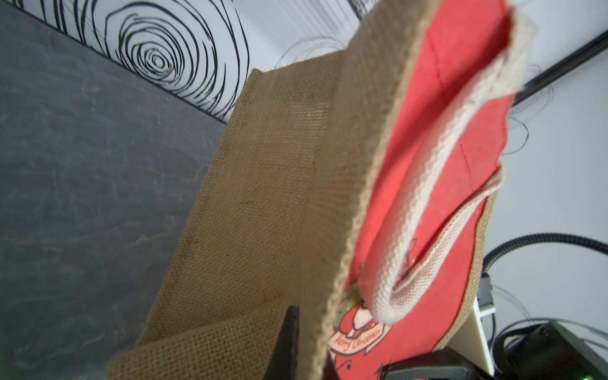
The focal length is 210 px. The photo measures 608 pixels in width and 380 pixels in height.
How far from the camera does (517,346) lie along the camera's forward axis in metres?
0.226

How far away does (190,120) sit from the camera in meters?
0.395

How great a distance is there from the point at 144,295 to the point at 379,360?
9.40 inches

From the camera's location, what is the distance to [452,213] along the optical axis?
144 millimetres

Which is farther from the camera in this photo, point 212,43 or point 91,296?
point 212,43

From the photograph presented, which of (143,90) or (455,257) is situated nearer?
(455,257)

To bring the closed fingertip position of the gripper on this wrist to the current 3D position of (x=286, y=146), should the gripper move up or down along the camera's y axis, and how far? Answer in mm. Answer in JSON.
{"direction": "up", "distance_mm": 80}

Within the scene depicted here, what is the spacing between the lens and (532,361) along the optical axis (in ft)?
0.689

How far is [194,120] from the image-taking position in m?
0.403

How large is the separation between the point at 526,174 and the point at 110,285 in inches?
36.02

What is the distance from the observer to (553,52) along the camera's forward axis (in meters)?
0.556

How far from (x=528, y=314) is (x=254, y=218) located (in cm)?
74.5

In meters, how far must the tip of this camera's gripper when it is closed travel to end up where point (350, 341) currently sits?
0.070

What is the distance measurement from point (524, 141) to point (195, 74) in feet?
2.903

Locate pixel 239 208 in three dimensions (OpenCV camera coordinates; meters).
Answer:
(-0.044, 0.011, 0.150)

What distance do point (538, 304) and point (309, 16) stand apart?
0.797 meters

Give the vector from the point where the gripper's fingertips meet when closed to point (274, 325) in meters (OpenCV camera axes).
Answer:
(-0.013, 0.009, 0.007)

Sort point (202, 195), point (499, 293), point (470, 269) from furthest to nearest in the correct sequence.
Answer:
point (499, 293), point (470, 269), point (202, 195)

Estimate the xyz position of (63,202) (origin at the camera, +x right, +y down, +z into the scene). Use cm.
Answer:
(-24.1, 1.0, 21.4)

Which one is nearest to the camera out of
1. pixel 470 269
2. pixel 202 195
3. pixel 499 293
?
pixel 202 195

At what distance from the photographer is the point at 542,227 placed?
54.7 cm

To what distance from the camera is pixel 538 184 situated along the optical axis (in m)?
0.575

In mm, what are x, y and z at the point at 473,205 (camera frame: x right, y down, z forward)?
(115, 9, 142)

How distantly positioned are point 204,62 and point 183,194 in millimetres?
255

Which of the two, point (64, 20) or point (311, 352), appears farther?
point (64, 20)

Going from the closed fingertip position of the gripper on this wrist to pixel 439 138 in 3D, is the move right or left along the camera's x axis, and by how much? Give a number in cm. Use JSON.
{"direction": "right", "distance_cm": 4.5}

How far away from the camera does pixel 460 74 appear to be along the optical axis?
0.225 ft
